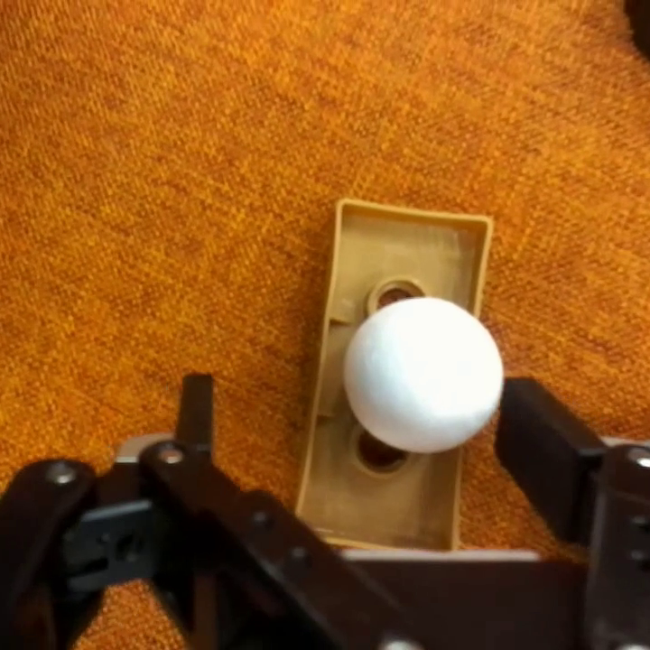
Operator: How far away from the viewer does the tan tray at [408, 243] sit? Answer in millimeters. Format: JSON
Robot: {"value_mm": 186}
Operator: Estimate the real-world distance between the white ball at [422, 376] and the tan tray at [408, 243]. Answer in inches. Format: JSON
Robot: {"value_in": 2.0}
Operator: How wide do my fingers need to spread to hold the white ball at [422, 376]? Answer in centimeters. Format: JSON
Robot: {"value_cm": 3.7}
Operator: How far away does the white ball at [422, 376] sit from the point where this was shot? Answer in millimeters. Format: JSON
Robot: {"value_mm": 150}
